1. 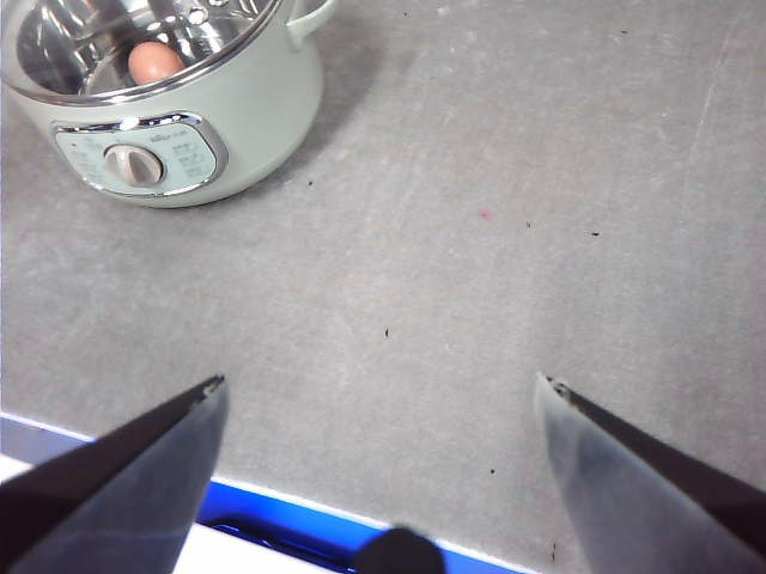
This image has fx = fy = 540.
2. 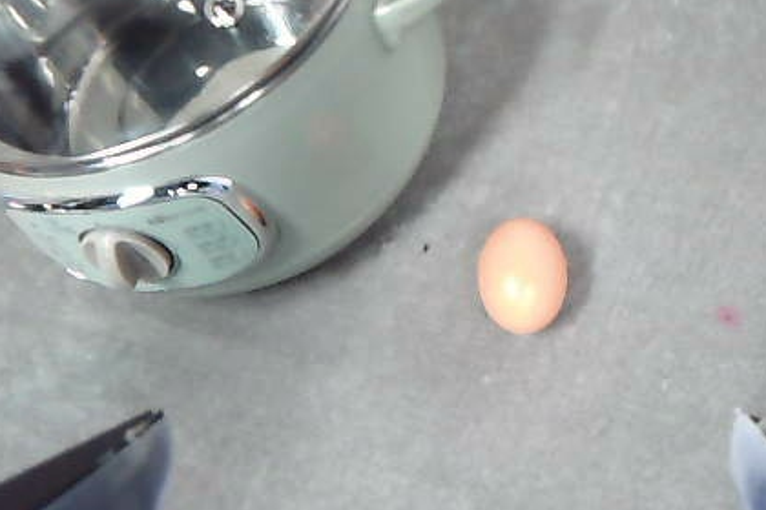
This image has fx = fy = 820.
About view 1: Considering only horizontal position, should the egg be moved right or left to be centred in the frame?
right

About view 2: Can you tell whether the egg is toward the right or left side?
right

